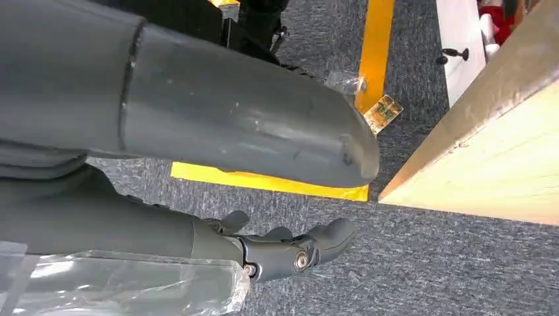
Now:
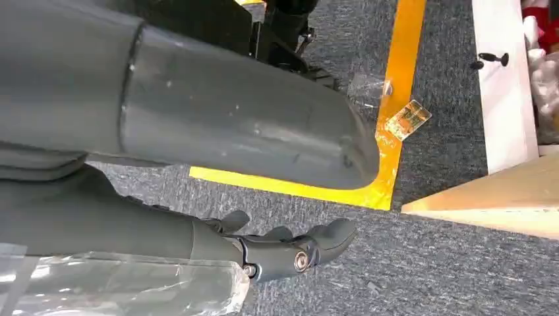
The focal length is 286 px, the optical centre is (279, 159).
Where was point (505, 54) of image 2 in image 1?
[466, 49]
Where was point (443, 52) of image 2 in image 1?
[412, 49]
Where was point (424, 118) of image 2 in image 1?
[397, 112]
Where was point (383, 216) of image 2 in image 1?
[362, 207]
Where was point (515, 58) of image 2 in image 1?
[474, 52]
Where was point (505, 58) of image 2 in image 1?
[466, 53]
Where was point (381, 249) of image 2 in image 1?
[360, 238]
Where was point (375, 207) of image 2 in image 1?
[353, 198]
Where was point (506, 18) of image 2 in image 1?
[465, 16]
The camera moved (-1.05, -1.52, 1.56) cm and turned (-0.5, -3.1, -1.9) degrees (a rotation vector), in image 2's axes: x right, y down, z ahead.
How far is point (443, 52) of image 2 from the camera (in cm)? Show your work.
Same point in image 1: (412, 49)
Lens distortion: small
Corrected for the turn = (412, 49) rotated by (0.5, 3.1, 1.9) degrees = (436, 48)
Parallax in x = 436 - 443 = -7 px, too small to triangulate
Estimated depth ≈ 64.6 cm
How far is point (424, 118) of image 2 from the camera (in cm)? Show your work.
Same point in image 1: (397, 112)
Lens distortion: small
Corrected for the turn = (397, 112) rotated by (0.5, 3.1, 1.9) degrees = (417, 113)
Parallax in x = 417 - 424 = -7 px, too small to triangulate
Estimated depth ≈ 63.8 cm
